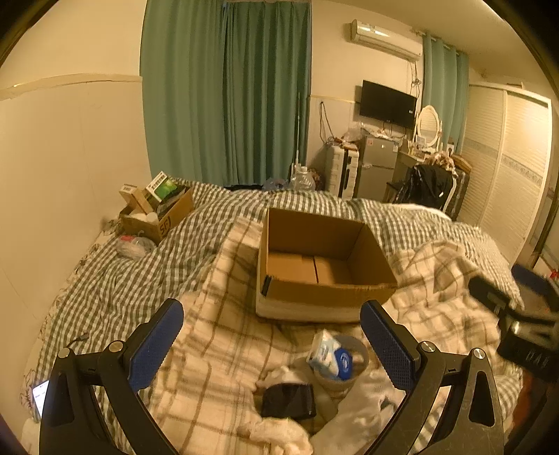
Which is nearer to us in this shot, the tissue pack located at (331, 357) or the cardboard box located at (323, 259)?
The tissue pack.
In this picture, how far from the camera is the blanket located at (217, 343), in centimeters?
28.9cm.
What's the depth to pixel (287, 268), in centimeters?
44.2cm.
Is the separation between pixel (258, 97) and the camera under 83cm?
No.
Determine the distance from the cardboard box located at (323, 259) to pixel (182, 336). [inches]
13.2in.
